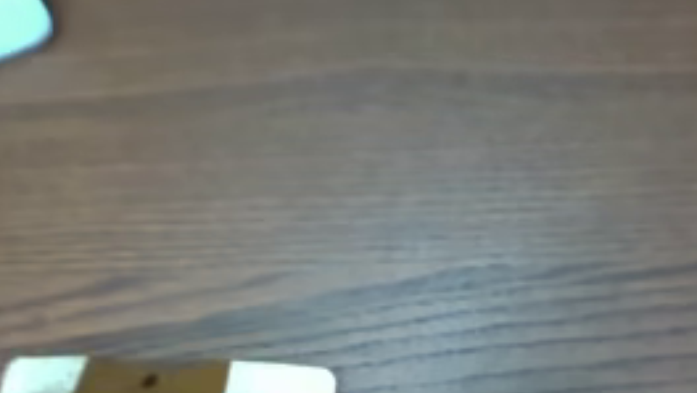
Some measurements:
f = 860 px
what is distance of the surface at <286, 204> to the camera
15.9 inches
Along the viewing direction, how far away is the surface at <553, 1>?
17.0 inches
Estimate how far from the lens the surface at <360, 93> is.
16.5 inches
